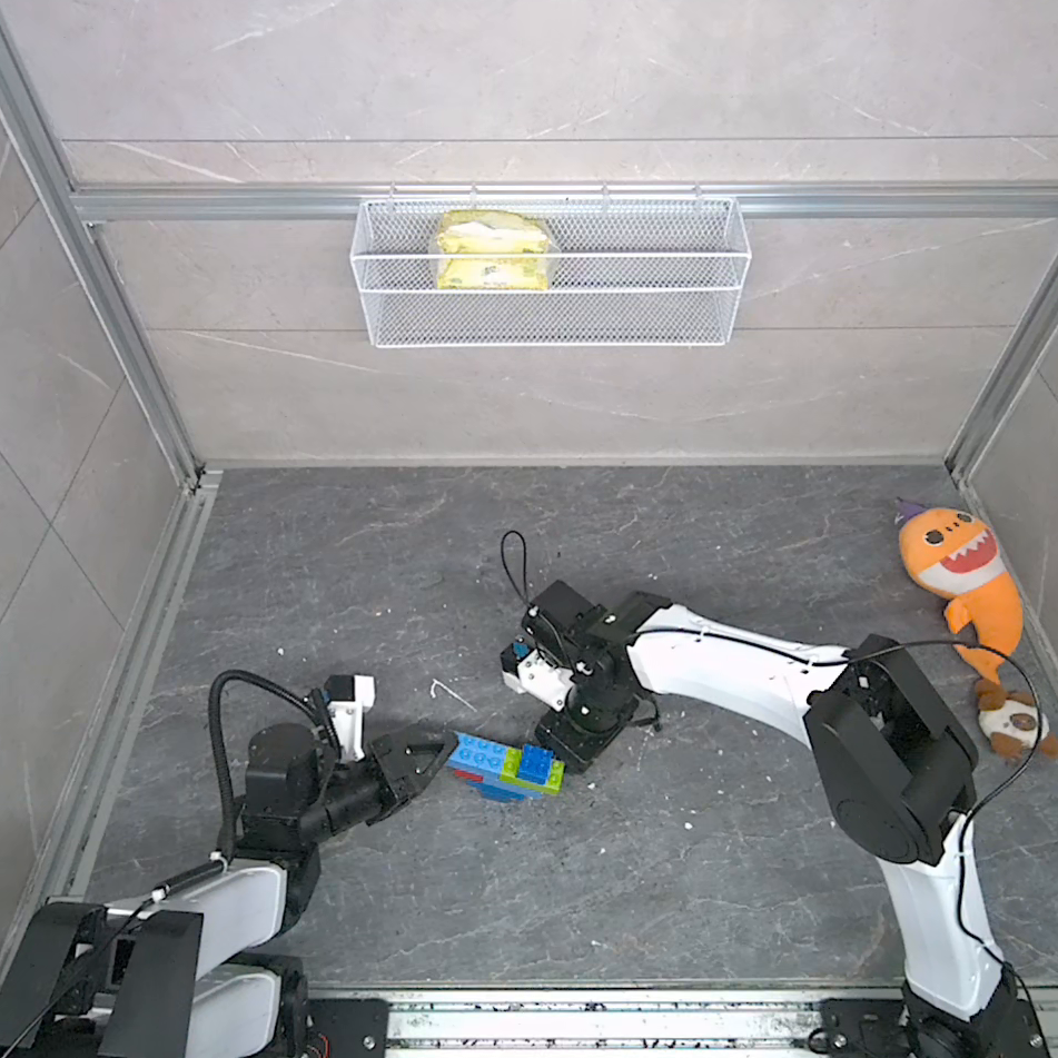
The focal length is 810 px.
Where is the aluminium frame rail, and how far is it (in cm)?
(80, 193), 93.0 cm
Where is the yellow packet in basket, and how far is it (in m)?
(461, 231), 0.880 m
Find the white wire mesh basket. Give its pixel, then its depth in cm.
(426, 273), 90.7 cm
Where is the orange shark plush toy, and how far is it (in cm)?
(956, 557), 101.9 cm
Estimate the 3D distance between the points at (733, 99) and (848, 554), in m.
0.604
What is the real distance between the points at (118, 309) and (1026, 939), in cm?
125.1
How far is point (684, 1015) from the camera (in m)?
0.777
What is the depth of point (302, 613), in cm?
106.9
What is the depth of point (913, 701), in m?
0.549
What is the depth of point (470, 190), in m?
0.917
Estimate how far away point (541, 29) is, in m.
0.809
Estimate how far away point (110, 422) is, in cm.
105.7
